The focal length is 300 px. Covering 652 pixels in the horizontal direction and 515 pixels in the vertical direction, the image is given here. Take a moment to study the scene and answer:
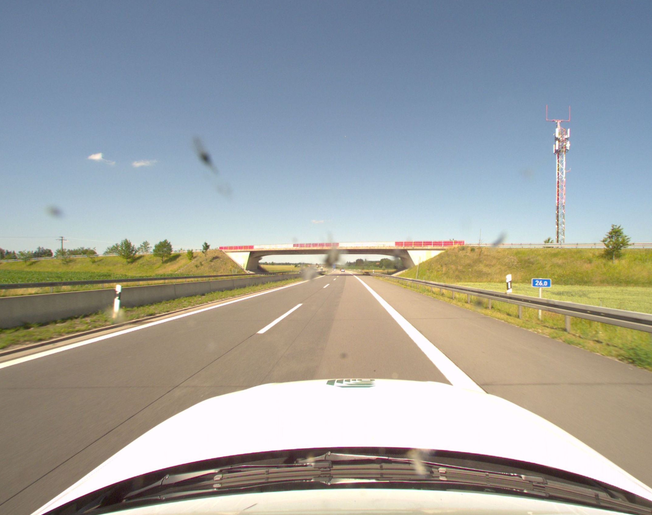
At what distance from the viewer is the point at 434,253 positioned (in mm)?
54608

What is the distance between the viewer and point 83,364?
5.22m

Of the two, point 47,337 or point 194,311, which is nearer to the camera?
point 47,337

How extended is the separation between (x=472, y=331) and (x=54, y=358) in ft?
27.5

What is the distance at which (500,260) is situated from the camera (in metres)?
44.4

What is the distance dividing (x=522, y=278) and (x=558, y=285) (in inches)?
238

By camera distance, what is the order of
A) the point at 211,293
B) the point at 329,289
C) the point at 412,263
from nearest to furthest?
the point at 211,293, the point at 329,289, the point at 412,263

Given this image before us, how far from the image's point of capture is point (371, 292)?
19.1 m

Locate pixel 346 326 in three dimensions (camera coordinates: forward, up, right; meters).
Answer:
(7.79, -1.82, 0.56)

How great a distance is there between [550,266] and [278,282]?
124 feet

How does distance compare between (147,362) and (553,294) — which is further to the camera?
(553,294)

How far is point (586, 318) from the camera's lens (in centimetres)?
567

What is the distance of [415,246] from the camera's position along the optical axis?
187 ft

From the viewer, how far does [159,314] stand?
437 inches

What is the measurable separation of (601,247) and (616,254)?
4.05 metres

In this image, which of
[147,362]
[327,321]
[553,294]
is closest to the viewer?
[147,362]

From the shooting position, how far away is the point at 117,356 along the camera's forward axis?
18.5 ft

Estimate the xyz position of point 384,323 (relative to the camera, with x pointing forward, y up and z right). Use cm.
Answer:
(801, -181, 163)

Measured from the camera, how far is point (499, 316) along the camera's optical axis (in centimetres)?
845

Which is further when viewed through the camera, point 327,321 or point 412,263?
point 412,263

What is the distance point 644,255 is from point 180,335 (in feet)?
172

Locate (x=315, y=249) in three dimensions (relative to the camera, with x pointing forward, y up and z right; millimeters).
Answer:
(73069, 1795, -2316)

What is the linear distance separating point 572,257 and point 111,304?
5165 centimetres
